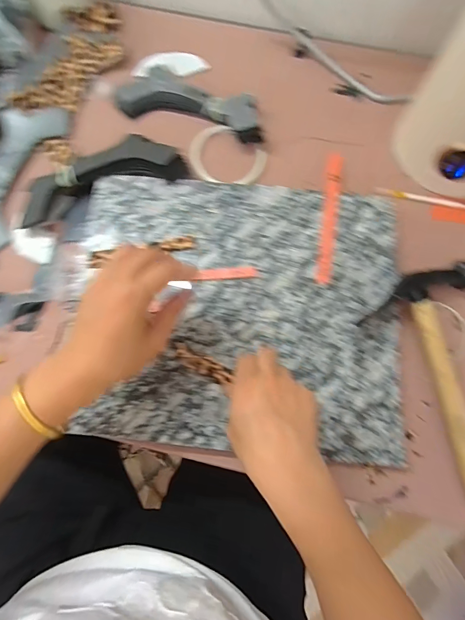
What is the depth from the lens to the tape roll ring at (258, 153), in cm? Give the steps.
Opposite edges: (186, 155), (268, 155)
Real size across the line of sight ≈ 10.3 cm
Size in pixels = 268 − 186 = 82 px
Focal length ≈ 350 px
Depth = focal length × real size / size in pixels = 350 × 10.3 / 82 = 44.0 cm
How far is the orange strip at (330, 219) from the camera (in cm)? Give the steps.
Opposite edges: (336, 154), (322, 284)
Real size across the line of sight ≈ 15.5 cm
Size in pixels = √((336 − 322)² + (284 − 154)²) = 131 px
Depth = focal length × real size / size in pixels = 350 × 15.5 / 131 = 41.4 cm
